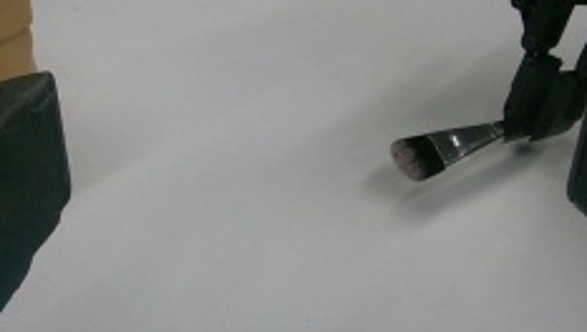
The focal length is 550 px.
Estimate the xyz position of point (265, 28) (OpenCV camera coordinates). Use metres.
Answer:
(-0.020, -0.099, 0.388)

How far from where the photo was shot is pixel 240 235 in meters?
0.220

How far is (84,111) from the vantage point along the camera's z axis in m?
0.273

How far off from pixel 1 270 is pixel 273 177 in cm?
18.2

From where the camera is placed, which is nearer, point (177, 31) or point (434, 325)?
point (434, 325)

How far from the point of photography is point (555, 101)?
0.275 m

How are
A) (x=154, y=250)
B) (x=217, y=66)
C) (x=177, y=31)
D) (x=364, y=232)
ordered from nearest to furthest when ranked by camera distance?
(x=154, y=250), (x=364, y=232), (x=217, y=66), (x=177, y=31)

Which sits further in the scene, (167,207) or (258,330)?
(167,207)

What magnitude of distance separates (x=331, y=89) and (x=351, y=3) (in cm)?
15.8

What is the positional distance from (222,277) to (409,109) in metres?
0.170

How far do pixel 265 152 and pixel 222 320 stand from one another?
0.329 ft

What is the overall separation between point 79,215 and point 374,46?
24.9 cm

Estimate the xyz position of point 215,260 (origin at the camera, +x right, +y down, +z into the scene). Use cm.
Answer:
(-2.9, 3.5, 20.7)

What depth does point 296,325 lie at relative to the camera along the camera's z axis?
18.9 cm

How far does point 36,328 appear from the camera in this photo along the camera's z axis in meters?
0.174

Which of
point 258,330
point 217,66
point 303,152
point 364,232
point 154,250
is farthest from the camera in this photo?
point 217,66

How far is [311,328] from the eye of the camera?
0.622 feet

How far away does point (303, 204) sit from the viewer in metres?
0.240

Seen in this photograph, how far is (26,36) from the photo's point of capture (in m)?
0.213

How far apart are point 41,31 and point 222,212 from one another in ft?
0.655

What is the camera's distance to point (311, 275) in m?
0.209

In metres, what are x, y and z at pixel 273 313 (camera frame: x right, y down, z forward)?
(-0.007, 0.050, 0.192)

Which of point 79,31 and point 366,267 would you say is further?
point 79,31
